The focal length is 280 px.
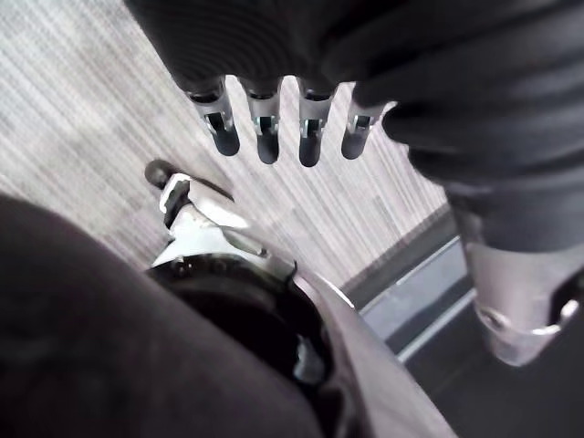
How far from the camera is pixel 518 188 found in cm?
6.3

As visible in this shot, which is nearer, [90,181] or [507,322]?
[507,322]

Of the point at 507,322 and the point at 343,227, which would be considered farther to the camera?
the point at 343,227

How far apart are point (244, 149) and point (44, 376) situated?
1.882 feet

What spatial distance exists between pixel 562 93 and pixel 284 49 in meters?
0.06

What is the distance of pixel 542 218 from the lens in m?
0.07

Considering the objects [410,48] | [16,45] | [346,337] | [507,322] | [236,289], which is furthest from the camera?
[16,45]

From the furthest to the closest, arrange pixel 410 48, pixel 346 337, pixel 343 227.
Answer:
pixel 343 227 → pixel 346 337 → pixel 410 48

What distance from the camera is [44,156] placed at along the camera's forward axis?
478mm

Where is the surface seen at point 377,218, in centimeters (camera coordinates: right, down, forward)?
(19.8, -2.5, 70.7)

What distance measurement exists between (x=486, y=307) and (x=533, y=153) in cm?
7.0

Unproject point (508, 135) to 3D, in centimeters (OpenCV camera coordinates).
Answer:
(4.2, -1.9, 5.5)

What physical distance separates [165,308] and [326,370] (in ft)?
0.25

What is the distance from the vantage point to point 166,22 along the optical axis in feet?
0.22

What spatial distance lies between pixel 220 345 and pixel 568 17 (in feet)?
0.33

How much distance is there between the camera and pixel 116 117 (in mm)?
495

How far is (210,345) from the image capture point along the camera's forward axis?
2.99 inches

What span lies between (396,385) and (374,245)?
615 mm

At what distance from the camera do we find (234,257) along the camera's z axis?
22.7cm

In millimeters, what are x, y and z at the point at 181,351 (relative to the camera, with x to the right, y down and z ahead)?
(-29, 30, 67)

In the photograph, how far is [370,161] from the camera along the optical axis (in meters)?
0.67

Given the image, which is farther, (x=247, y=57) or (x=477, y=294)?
(x=477, y=294)

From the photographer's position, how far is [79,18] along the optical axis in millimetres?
448
